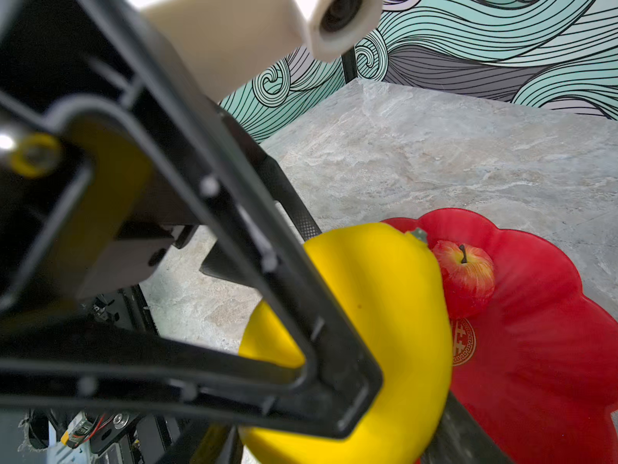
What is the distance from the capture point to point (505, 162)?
39.5cm

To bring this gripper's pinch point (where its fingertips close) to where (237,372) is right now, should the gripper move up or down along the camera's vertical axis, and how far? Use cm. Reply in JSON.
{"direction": "up", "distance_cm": 2.5}

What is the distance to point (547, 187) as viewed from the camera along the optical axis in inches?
13.58

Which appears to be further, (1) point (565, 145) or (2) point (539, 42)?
(2) point (539, 42)

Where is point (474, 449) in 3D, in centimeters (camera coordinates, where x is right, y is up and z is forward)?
(3.8, -4.6, 5.7)

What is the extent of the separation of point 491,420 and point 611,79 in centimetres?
54.1

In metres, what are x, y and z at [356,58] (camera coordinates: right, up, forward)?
(0.144, 0.480, 0.756)

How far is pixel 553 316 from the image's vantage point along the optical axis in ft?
0.746

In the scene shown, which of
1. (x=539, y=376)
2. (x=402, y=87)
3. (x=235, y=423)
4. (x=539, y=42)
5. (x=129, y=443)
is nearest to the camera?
(x=235, y=423)

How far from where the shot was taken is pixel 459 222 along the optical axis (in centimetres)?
29.9

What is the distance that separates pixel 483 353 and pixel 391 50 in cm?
69.2

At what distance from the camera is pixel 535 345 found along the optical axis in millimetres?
232

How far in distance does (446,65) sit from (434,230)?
0.470 meters

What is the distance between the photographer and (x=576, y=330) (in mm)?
210

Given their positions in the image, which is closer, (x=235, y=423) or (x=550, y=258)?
(x=235, y=423)

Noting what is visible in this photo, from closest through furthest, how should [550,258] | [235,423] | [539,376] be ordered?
[235,423] → [539,376] → [550,258]

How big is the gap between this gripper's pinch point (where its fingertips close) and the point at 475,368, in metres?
0.228

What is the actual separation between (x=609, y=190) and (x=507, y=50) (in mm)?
319

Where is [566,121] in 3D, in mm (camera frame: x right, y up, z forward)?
(446, 180, 412)

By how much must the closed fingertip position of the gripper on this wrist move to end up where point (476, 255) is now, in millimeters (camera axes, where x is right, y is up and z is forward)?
(159, 28, 150)

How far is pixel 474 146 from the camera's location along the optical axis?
17.27 inches

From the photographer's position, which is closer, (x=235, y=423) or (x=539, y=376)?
(x=235, y=423)

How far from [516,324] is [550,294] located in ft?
0.137

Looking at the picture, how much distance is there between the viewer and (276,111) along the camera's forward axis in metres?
0.706

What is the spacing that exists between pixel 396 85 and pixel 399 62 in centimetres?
5.7

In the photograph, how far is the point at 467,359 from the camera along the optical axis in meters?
0.249

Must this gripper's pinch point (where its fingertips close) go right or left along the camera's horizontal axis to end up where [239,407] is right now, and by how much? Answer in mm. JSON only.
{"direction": "left", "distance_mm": 20}
